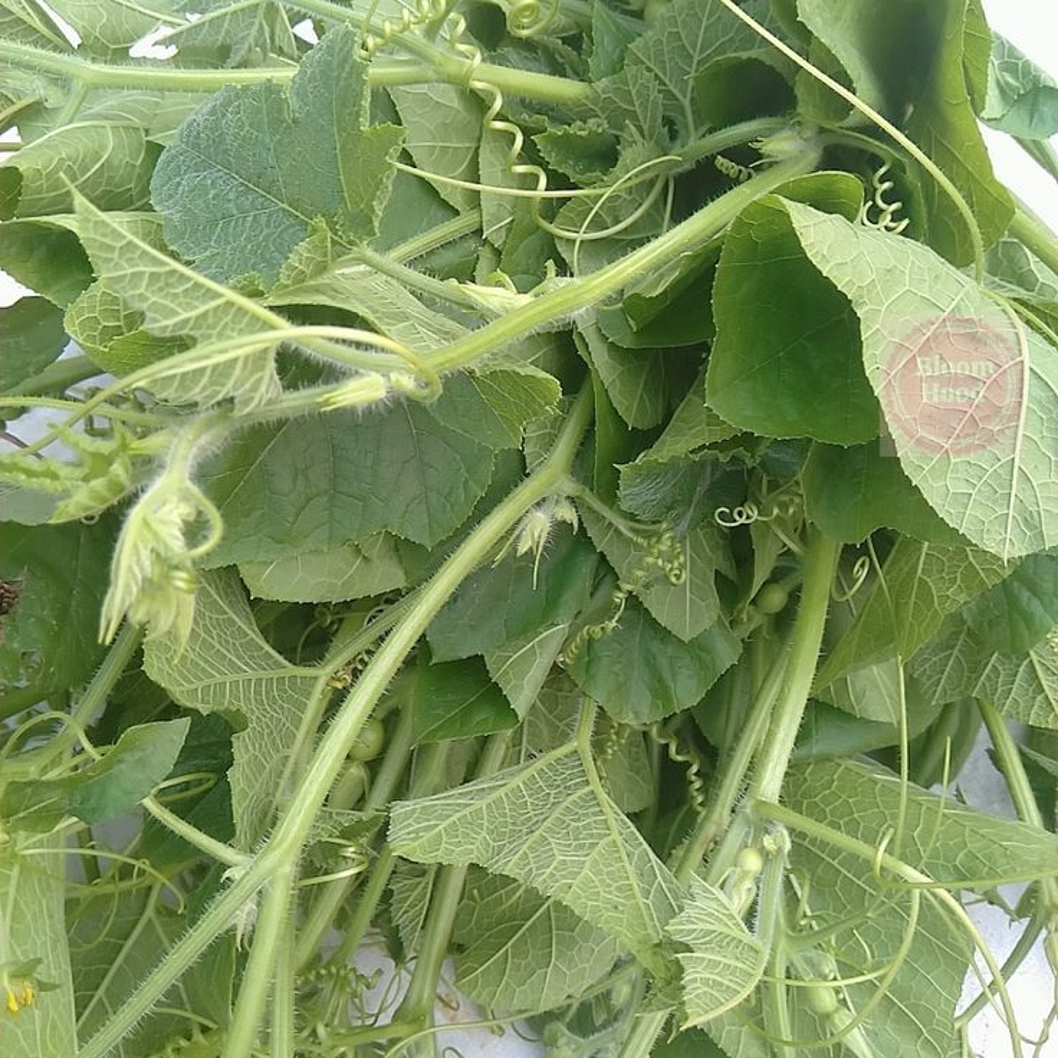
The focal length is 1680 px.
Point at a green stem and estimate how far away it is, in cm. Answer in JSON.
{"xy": [623, 266], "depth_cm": 49.0}
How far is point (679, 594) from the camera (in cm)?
57.7
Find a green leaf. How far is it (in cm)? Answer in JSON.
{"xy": [342, 483], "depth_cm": 53.3}
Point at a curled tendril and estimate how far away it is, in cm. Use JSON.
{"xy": [683, 759], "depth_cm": 61.6}
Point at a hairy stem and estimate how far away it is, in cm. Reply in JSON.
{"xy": [799, 664], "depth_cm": 56.4}
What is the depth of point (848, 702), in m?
0.611
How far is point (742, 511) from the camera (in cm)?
57.4
